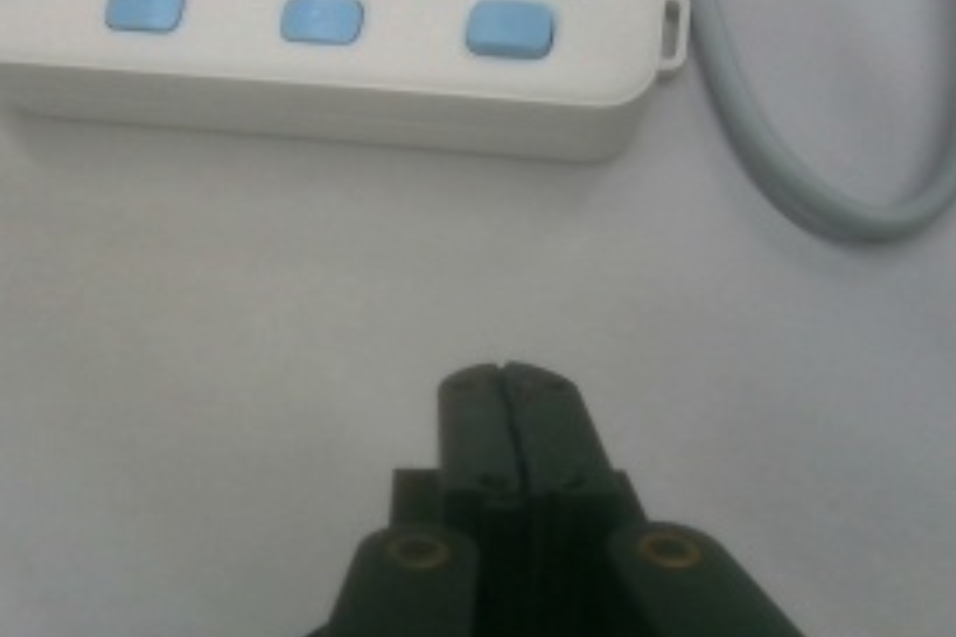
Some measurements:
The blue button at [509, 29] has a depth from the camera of 0.16 m.
